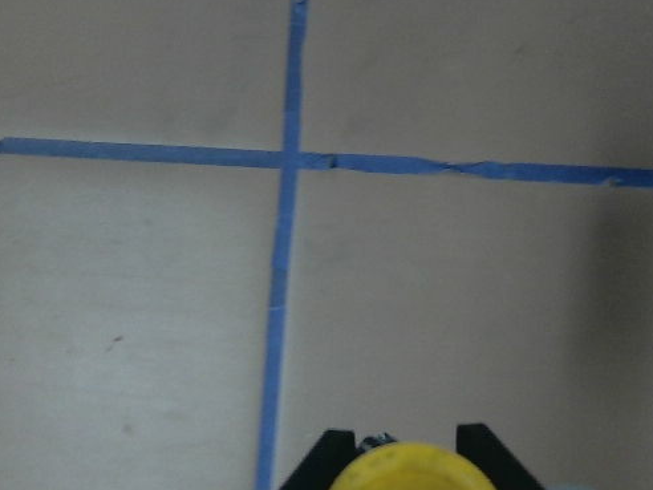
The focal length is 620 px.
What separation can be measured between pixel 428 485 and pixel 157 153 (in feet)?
0.896

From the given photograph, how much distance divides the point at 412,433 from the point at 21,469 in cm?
22.2

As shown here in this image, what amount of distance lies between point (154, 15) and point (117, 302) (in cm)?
16.1

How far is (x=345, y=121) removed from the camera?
335 mm

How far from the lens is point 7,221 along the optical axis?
0.359 m

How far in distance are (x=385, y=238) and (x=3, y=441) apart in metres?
0.246

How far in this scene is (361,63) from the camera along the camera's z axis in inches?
13.13

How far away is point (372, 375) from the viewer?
0.335 meters

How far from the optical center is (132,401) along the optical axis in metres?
0.351

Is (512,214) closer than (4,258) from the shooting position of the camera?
Yes

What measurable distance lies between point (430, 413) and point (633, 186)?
162mm

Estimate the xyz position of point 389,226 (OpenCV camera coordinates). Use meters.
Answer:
(0.034, -0.010, 0.333)

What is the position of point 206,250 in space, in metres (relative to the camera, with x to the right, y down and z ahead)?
(-0.066, 0.003, 0.345)

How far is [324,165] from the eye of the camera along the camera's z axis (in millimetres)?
336

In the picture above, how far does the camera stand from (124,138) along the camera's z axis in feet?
1.148

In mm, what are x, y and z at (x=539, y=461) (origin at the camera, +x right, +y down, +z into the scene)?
(113, 115, 325)

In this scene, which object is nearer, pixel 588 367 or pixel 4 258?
pixel 588 367

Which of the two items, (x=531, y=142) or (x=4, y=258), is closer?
(x=531, y=142)

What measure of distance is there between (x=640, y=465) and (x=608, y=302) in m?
0.088

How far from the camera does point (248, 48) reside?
1.119 ft

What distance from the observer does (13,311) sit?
35.9 centimetres
